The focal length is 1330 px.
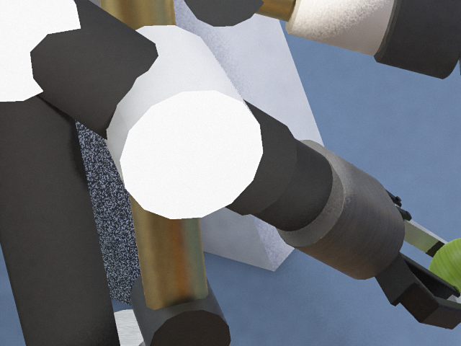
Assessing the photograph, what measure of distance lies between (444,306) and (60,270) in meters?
0.229

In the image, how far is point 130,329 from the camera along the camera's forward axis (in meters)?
1.283

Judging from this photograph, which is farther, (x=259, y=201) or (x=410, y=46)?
(x=410, y=46)

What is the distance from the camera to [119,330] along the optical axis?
1287 mm

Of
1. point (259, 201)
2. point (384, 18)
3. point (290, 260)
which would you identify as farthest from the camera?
point (290, 260)

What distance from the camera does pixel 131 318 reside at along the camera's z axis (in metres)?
1.295

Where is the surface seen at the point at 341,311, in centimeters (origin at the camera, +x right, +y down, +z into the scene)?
(20.7, 25.8, 246.8)

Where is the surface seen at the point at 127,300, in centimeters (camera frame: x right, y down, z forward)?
(-20.9, 25.8, 267.7)

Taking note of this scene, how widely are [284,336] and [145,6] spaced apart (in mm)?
1565

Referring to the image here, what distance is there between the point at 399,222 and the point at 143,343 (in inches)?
20.51

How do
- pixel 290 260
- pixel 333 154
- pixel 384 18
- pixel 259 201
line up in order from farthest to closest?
1. pixel 290 260
2. pixel 384 18
3. pixel 333 154
4. pixel 259 201

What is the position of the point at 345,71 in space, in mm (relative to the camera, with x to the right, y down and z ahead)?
(269, -239, 3108)

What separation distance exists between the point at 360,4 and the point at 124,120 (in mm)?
450

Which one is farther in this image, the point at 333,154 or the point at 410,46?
the point at 410,46

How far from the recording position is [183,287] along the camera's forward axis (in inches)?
43.61

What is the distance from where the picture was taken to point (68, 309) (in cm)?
77.8

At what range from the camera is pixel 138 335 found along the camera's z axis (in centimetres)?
127.1

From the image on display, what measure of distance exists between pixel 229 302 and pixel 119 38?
6.356 ft

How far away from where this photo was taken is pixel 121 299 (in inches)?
105.88

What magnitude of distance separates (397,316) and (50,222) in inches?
68.05

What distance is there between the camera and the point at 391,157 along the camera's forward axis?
2.789m

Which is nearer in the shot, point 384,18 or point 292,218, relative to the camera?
point 292,218

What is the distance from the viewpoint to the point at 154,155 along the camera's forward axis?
666 millimetres
